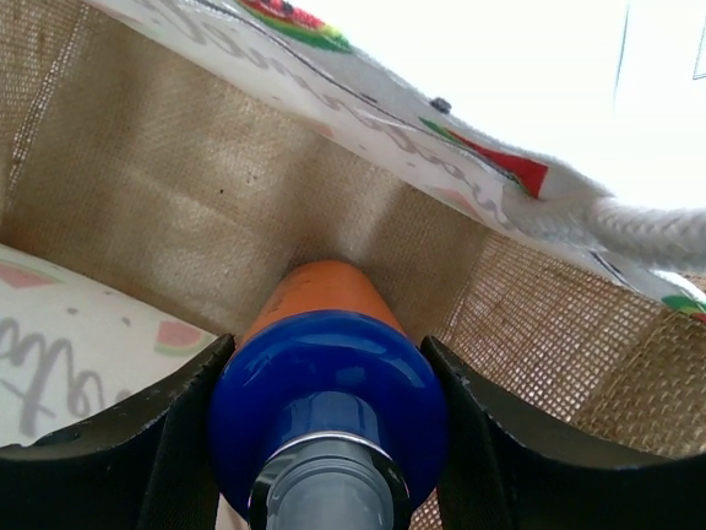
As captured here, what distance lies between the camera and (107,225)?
0.22 m

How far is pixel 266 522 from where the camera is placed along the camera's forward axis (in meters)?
0.08

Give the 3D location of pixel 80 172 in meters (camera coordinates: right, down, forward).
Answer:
(-0.122, -0.041, 0.212)

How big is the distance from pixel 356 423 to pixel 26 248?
201 millimetres

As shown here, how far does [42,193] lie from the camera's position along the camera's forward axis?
0.694 feet

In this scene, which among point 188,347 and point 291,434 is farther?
point 188,347

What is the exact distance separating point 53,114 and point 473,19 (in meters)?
0.19

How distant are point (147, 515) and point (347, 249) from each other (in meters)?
0.17

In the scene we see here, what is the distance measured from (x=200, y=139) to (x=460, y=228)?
12.6 centimetres

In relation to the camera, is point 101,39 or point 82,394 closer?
point 82,394

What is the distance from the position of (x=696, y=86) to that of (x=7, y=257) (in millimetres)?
266

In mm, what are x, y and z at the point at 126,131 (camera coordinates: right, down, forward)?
(-100, -59, 211)

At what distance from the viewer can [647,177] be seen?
240mm

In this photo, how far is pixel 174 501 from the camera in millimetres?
82

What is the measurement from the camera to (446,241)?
0.760ft

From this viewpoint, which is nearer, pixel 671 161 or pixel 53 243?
pixel 53 243

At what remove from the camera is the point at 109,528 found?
0.06 metres

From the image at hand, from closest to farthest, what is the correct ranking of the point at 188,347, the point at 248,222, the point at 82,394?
the point at 82,394, the point at 188,347, the point at 248,222

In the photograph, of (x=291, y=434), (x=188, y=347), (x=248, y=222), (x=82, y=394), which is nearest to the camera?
(x=291, y=434)

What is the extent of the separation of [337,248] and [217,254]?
0.185 feet

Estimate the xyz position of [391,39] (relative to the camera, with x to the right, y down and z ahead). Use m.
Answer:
(0.017, -0.101, 0.217)

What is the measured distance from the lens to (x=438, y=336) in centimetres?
23.6

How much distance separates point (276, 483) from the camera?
3.04 inches
